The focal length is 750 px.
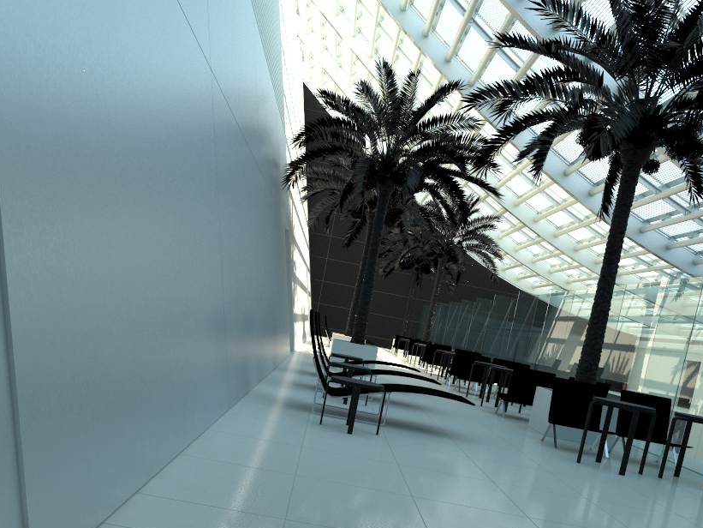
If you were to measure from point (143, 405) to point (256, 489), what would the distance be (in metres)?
0.86

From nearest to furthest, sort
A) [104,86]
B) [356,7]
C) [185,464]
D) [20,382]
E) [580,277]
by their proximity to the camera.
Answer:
[20,382], [104,86], [185,464], [356,7], [580,277]

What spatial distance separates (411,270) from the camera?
1522 inches

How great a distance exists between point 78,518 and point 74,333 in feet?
2.51

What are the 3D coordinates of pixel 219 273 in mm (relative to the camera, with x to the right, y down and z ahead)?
(-1279, 100, 7342)

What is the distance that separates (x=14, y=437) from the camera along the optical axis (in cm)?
245

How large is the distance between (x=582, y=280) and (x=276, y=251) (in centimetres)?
2126

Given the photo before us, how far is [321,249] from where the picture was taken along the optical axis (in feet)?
137

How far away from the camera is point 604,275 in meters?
11.3

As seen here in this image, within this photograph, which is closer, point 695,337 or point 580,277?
point 695,337

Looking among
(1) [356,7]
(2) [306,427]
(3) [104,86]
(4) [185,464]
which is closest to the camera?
(3) [104,86]

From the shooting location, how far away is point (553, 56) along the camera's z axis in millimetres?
11271

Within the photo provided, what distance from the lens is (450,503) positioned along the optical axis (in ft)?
16.2

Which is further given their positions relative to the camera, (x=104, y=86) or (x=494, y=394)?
(x=494, y=394)

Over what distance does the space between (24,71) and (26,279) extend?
752mm

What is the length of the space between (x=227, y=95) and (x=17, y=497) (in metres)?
6.90

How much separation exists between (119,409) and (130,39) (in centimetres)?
213

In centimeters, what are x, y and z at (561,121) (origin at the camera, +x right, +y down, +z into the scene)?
(280, -186, 1060)

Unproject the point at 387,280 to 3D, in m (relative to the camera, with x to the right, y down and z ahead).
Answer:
(1.97, 0.95, 41.66)

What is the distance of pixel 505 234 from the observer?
3396 cm

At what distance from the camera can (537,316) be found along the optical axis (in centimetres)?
1897

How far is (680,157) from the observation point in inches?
438

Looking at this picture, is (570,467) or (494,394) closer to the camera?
(570,467)
